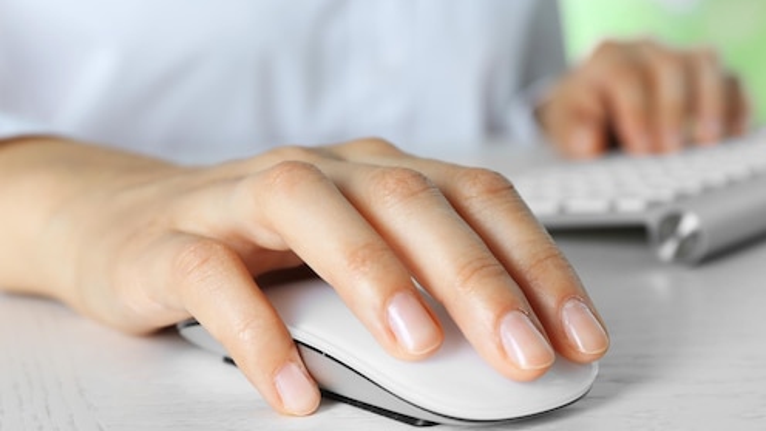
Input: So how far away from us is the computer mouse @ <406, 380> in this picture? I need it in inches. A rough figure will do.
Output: 18 inches
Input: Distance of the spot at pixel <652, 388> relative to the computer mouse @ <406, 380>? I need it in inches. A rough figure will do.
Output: 3 inches
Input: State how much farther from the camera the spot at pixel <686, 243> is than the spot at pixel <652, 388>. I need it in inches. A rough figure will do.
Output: 6 inches
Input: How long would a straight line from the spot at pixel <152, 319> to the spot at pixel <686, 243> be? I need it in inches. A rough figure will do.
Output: 8 inches
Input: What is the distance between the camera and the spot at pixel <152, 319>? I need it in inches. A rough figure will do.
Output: 22 inches
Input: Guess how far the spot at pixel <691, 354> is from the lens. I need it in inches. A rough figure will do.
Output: 21 inches
